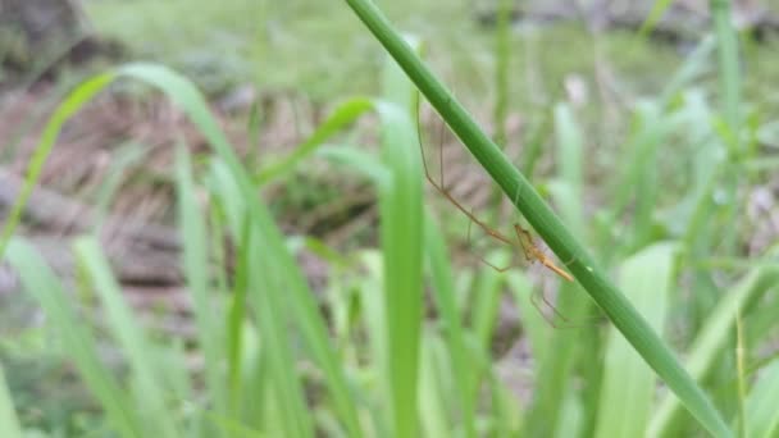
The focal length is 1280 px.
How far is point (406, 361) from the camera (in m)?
0.37
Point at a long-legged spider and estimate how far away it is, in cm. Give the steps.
Position in the image: (496, 235)
Opposite edges: (417, 124), (565, 319)
Size in the image = √((565 − 417)² + (319 − 124)²) = 245 px
Physical size ≈ 4.9 cm
Distance from the camera = focal length × physical size / size in the image = 1280 × 4.9 / 245 = 25.6 cm
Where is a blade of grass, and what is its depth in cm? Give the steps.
Position in the image: (318, 137)
Opposite edges: (259, 183), (369, 99)
Size in the image = √((369 − 259)² + (183 − 99)²) = 138 px
Physical size ≈ 4.2 cm
Distance from the camera = focal length × physical size / size in the image = 1280 × 4.2 / 138 = 39.0 cm
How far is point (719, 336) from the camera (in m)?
0.39
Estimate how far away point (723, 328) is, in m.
0.39
